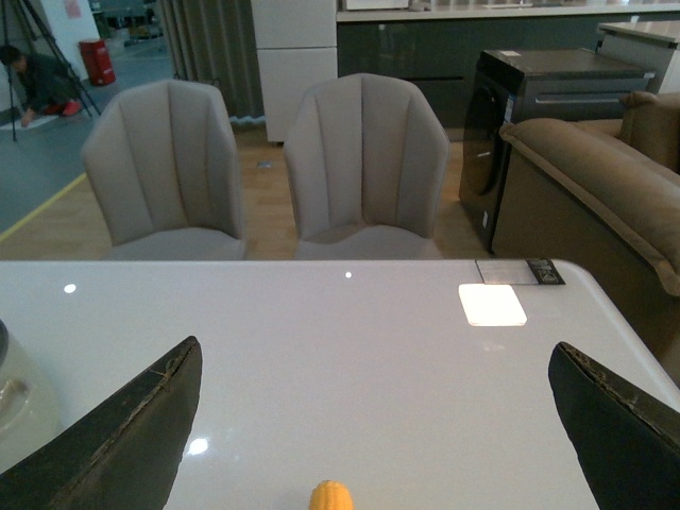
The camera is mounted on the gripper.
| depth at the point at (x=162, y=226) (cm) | 144.4 |
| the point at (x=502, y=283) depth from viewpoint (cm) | 70.6 |
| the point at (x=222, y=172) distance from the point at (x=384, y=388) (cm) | 96.6 |
